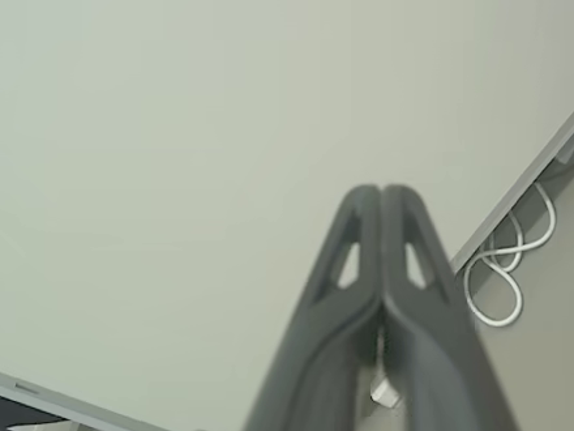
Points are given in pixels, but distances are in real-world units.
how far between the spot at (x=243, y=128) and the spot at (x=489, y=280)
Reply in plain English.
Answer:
The distance separating the spot at (x=243, y=128) and the spot at (x=489, y=280) is roughly 42.5cm.
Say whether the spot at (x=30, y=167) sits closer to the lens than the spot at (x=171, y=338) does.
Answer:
Yes
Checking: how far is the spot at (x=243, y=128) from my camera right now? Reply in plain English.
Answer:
The distance from the camera to the spot at (x=243, y=128) comes out to 78.1cm.
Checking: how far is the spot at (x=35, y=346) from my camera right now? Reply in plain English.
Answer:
From where the picture was taken, the spot at (x=35, y=346) is about 96.6cm away.
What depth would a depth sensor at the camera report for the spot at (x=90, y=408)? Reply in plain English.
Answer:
The distance between the lens and the spot at (x=90, y=408) is 102.7cm.
